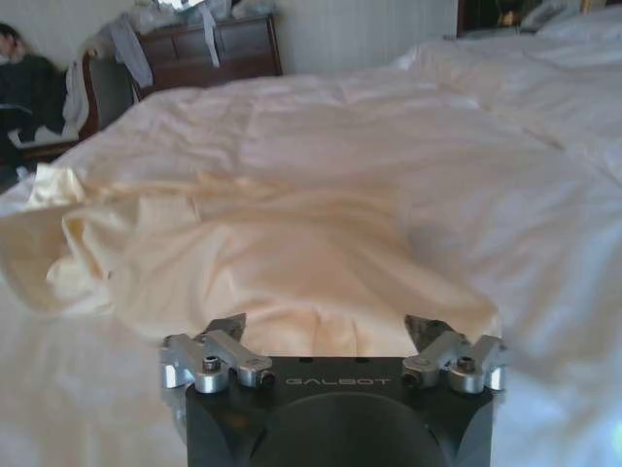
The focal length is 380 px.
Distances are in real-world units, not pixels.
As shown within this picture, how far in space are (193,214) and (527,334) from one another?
0.318 m

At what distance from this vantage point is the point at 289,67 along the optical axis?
132.65 inches

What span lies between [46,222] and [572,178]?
0.651m

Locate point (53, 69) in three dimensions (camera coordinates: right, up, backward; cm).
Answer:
(-214.7, 141.6, -320.4)

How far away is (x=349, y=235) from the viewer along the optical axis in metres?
0.327

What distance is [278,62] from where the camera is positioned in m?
2.929

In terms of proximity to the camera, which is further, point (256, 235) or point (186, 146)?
point (186, 146)

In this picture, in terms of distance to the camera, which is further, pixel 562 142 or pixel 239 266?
pixel 562 142

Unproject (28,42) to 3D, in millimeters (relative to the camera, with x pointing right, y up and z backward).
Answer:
(-2331, 1626, -3167)

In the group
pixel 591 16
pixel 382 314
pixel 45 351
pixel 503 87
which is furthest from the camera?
pixel 591 16

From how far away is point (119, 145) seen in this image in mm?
967

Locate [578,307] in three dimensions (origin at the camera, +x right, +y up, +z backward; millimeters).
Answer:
(221, -58, -305)

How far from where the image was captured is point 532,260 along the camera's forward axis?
0.363 meters

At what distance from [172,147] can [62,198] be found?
0.962 ft

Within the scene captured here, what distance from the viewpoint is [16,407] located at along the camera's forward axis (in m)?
0.308

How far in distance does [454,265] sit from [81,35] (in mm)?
3849

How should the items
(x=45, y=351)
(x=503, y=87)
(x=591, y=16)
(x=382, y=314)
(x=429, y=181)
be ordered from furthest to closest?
(x=591, y=16) > (x=503, y=87) > (x=429, y=181) > (x=45, y=351) > (x=382, y=314)

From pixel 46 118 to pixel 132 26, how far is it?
0.958 meters

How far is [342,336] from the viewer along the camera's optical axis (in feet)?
0.905

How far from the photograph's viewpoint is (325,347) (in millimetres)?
276

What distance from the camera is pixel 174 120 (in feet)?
3.823

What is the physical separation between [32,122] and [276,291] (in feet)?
11.157

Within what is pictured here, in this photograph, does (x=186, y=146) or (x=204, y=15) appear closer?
(x=186, y=146)
